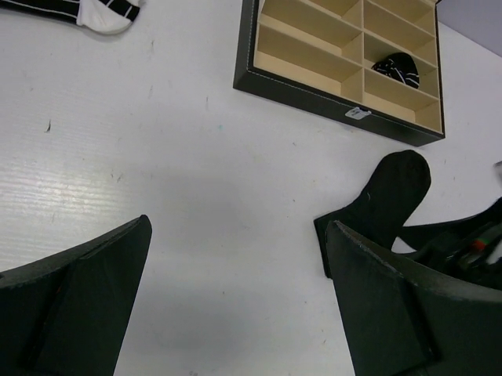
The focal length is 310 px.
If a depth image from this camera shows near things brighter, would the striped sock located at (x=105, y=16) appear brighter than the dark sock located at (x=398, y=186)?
yes
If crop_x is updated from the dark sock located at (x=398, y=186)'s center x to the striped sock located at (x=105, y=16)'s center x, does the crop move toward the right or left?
left
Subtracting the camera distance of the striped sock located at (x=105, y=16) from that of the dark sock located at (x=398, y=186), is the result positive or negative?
positive
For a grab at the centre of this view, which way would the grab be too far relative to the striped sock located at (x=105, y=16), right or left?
right
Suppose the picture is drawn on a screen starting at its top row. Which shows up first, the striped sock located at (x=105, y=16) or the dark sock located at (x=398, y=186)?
the striped sock
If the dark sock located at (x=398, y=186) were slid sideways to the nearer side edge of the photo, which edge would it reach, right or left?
right
